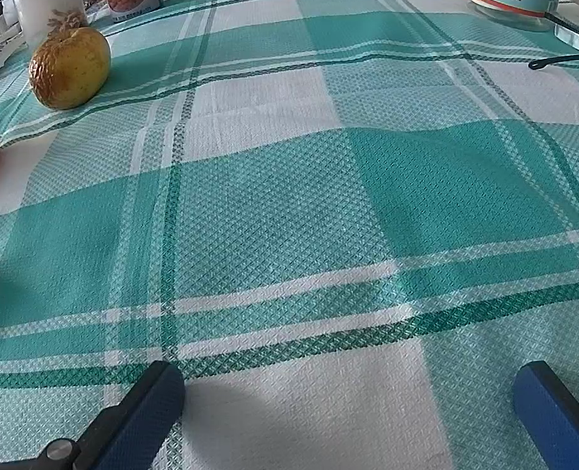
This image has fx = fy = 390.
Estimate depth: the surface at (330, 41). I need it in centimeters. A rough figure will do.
25 centimeters.

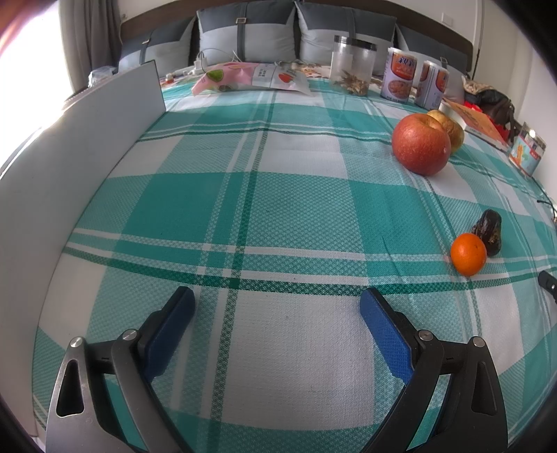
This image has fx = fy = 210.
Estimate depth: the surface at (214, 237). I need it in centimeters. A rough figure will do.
14 centimeters.

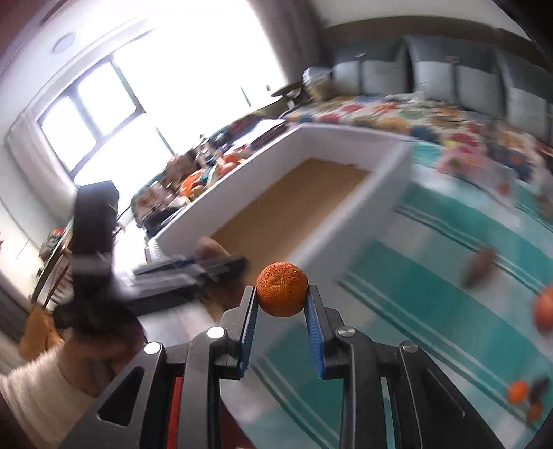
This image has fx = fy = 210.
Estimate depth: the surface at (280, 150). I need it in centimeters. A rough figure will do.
51 centimeters.

